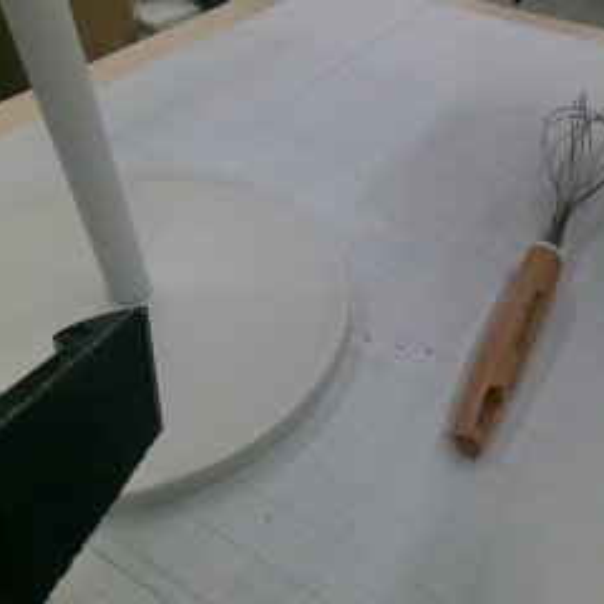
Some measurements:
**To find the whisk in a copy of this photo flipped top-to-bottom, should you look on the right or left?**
right

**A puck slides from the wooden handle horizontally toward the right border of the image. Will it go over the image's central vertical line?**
no

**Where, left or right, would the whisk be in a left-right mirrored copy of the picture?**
left

